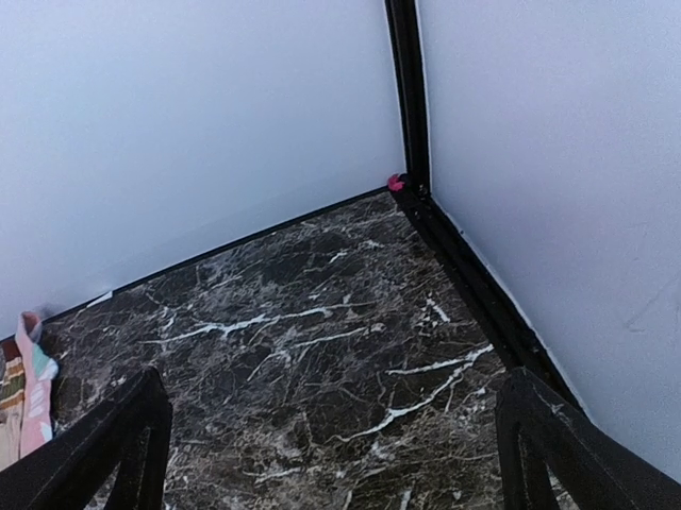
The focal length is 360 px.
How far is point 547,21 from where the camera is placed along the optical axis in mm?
211

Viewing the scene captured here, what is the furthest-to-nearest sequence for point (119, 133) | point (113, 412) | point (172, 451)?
point (119, 133)
point (172, 451)
point (113, 412)

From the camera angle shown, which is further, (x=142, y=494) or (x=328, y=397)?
(x=328, y=397)

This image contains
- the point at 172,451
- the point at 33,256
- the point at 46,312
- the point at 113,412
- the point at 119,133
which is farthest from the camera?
the point at 46,312

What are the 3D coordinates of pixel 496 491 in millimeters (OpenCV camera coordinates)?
(150, 212, 257)

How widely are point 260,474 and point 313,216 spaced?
36.9cm

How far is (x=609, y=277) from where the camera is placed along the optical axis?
0.25 m

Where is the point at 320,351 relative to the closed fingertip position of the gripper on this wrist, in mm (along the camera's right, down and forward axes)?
(-11, 77, 319)

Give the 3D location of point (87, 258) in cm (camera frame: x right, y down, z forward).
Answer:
(-39.7, 0.4, 50.9)

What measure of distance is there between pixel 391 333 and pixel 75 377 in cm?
46.6

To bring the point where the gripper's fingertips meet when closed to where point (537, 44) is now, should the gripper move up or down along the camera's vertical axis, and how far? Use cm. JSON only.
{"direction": "up", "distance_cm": 20.6}

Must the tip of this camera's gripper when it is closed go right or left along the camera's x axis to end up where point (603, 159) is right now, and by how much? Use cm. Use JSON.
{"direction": "right", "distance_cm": 20.9}

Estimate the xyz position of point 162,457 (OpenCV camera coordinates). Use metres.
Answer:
(-0.039, 0.047, 0.069)

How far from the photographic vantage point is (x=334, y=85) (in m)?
0.46

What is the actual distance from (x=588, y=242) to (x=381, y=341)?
23.7 cm

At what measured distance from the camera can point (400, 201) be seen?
54.3cm

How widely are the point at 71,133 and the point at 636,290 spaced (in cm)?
63.3

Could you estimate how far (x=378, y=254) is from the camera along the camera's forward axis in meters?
0.47

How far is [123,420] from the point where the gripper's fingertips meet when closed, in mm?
47

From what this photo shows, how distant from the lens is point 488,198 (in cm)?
41.5

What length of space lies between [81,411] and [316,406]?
341 mm

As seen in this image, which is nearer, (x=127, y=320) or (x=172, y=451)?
(x=172, y=451)

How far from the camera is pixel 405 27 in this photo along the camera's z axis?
1.309 feet

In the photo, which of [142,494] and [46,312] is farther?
[46,312]

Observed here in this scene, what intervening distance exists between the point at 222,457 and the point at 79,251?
0.40m

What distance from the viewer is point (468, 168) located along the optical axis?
0.44 meters

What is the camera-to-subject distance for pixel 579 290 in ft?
0.96
